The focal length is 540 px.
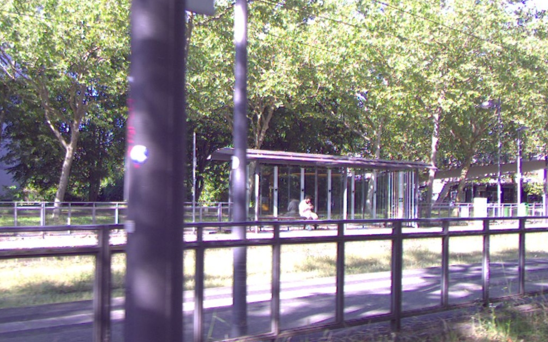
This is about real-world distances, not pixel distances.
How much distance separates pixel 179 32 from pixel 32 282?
627cm

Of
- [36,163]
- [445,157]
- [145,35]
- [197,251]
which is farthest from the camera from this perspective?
[445,157]

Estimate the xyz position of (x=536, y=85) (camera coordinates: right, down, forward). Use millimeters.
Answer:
(15550, -4943, 36319)

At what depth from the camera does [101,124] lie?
35415mm

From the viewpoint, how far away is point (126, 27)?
263 cm

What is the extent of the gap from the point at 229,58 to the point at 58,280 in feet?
17.7

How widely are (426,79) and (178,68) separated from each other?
22.8 m

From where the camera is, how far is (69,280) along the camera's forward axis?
7.99 m

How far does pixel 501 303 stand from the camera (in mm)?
6240

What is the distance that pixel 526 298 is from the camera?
20.0ft

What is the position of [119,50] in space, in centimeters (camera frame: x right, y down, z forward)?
(-79, -60, 269)

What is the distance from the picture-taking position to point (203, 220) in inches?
146

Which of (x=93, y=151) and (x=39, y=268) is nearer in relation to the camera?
(x=39, y=268)

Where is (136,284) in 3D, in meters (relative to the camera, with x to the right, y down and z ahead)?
(-2.12, 1.69, 8.05)

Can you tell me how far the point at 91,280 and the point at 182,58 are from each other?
20.4 feet

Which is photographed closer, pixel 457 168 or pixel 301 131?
pixel 301 131

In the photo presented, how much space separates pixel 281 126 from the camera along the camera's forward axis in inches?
1996

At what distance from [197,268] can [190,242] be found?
0.63 ft

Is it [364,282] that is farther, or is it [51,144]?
[51,144]

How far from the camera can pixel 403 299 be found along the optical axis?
6.21 meters

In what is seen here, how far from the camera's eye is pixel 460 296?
5911 mm

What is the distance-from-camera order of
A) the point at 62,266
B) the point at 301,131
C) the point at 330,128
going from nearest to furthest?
1. the point at 62,266
2. the point at 301,131
3. the point at 330,128

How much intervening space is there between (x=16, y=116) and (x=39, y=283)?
30.7 metres
